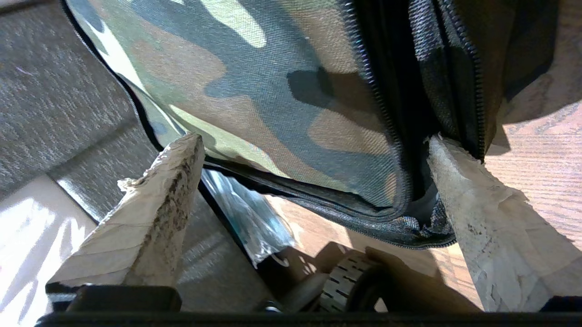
depth of the point at [116, 102]
Measure in centimetres.
59.5 cm from the camera.
From this vantage point, how far off is the point at [504, 173] in centimetres?
Maybe 26.5 cm.
Say whether the point at [19, 259] sits closer to the lens than the point at [251, 55] does. (yes/no)
No
